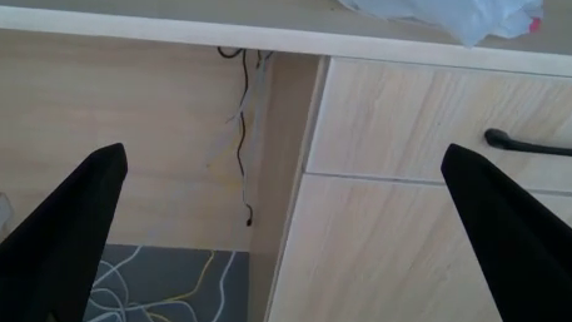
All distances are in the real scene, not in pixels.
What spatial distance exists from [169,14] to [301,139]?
17.0 cm

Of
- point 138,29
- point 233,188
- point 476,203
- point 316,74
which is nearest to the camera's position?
point 476,203

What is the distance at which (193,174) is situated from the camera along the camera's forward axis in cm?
101.8

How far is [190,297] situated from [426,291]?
0.726 metres

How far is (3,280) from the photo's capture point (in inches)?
2.79

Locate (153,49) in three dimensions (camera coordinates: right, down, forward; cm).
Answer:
(-26.1, -21.7, 79.3)

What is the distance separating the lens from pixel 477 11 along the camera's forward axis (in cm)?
26.8

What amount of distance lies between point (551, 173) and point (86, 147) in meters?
0.902

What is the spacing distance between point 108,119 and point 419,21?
744mm

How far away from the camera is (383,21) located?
34.6cm

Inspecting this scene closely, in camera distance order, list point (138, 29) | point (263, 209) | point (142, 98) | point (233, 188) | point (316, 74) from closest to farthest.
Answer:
point (138, 29) → point (316, 74) → point (263, 209) → point (142, 98) → point (233, 188)

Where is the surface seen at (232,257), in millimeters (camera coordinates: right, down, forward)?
(-159, 284, 1190)

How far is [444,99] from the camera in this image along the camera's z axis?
1.204ft

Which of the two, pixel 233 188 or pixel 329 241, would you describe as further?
pixel 233 188

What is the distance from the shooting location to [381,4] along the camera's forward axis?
0.338 meters

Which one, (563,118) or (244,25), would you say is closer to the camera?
(244,25)

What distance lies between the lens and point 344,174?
42.1cm

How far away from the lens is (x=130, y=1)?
32.0cm

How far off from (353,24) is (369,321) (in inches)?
17.83

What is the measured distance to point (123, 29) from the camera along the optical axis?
30.6cm

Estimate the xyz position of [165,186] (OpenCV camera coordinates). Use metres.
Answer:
(-0.312, 0.066, 1.042)

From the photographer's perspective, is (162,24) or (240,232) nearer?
(162,24)

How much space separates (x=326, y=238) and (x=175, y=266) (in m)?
0.790
